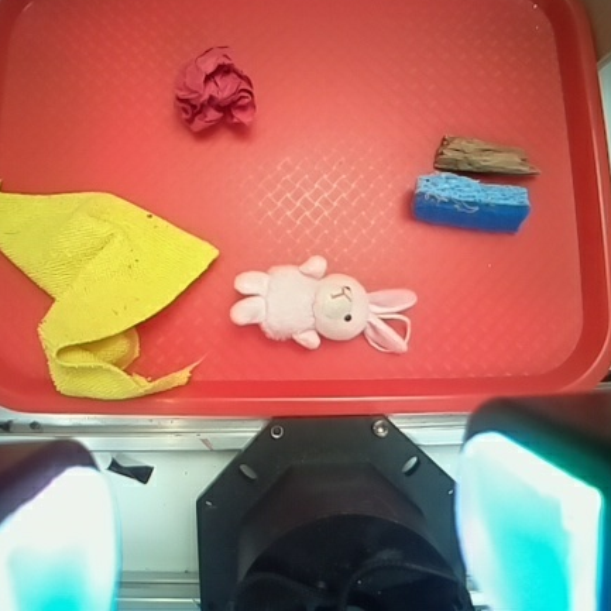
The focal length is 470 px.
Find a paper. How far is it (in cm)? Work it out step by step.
Pixel: (213, 91)
Edges: (174, 95), (252, 83)
Apparent size = sqrt((252 - 174)**2 + (95 - 83)**2) = 79 px
Physical size ~ 5.0 cm
Depth = focal length * physical size / apparent size = 470 * 5.0 / 79 = 29.7 cm
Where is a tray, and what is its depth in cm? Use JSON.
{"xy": [287, 391], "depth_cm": 27.3}
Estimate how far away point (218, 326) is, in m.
0.286
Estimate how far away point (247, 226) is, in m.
0.294
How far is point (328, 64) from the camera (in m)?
0.306
